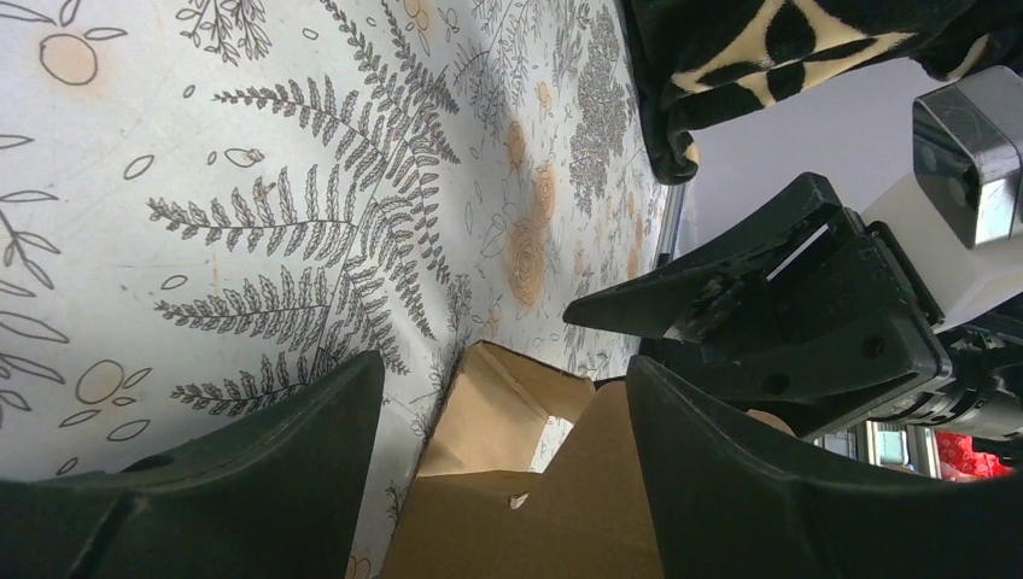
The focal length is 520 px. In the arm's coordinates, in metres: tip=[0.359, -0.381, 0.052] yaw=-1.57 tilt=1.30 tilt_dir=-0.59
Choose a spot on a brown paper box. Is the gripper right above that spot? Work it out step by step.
Brown paper box: pixel (498, 521)
Going straight down, the gripper lands at: (393, 355)
Gap right in the image ≈ 0.000 m
Gap up in the image ≈ -0.046 m
Image right, in the arm's axes = (cos(yaw), sin(yaw)) = (cos(-1.57), sin(-1.57)) = (0.001, -1.000)
Image up, in the arm's axes = (-sin(yaw), cos(yaw)) = (1.000, 0.001)
Move = gap right × image right + gap up × image up = 0.000 × (0.001, -1.000) + (-0.046) × (1.000, 0.001) = (-0.046, 0.000) m
Target = tip + move = (0.359, -0.381) + (-0.046, 0.000) = (0.313, -0.381) m
Distance to move = √((-0.046)² + 0.000²) = 0.046 m
Lined up (within 0.02 m)? 0.046 ≥ 0.02, so no
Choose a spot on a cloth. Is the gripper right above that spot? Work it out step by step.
Cloth: pixel (726, 57)
Going straight down, the gripper lands at: (393, 355)
Gap right in the image ≈ 0.271 m
Gap up in the image ≈ 0.211 m
Image right, in the arm's axes = (cos(yaw), sin(yaw)) = (cos(-1.57), sin(-1.57)) = (0.001, -1.000)
Image up, in the arm's axes = (-sin(yaw), cos(yaw)) = (1.000, 0.001)
Move = gap right × image right + gap up × image up = 0.271 × (0.001, -1.000) + 0.211 × (1.000, 0.001) = (0.211, -0.271) m
Target = tip + move = (0.359, -0.381) + (0.211, -0.271) = (0.570, -0.652) m
Distance to move = √(0.211² + (-0.271)²) = 0.343 m
Lined up (within 0.02 m)? 0.343 ≥ 0.02, so no
